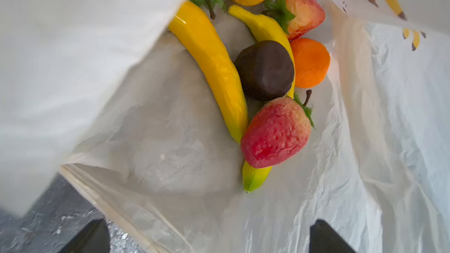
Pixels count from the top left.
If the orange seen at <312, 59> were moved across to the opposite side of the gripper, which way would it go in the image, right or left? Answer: Left.
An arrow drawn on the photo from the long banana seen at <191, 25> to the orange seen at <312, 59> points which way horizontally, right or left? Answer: Right.
